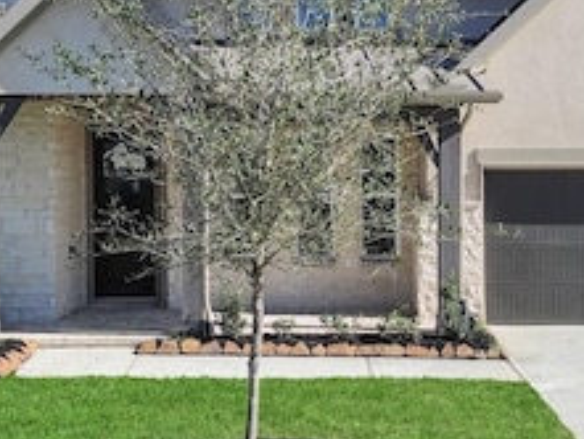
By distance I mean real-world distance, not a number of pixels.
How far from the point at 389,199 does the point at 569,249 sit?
6985 mm

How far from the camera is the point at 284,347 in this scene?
465 inches

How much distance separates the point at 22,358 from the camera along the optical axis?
1130 cm

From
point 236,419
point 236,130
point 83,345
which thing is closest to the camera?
point 236,130

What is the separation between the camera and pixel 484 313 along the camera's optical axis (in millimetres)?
13633

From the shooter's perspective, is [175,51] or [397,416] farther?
[397,416]

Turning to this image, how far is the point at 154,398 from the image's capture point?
9.48m

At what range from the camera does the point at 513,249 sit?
45.3ft

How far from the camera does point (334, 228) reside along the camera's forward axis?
6.72 m

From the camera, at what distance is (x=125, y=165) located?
1371 cm

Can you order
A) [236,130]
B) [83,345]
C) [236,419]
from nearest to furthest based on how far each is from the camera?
[236,130]
[236,419]
[83,345]

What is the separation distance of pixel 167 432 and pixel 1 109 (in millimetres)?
5482

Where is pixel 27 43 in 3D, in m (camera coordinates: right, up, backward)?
(-3.01, 2.01, -11.76)

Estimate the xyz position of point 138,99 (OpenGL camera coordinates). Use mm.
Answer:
(-1002, 789, -6746)

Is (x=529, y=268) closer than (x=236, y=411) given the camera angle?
No

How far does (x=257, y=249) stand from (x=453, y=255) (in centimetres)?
652

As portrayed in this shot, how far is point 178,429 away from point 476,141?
6825 millimetres

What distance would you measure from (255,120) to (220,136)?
0.22m

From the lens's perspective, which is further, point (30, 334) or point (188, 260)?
point (30, 334)

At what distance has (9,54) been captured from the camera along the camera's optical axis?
1176 centimetres

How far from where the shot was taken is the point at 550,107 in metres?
13.6

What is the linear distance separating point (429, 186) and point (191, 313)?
11.4 feet

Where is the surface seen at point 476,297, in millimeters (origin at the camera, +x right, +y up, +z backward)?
(2358, -990, -13055)
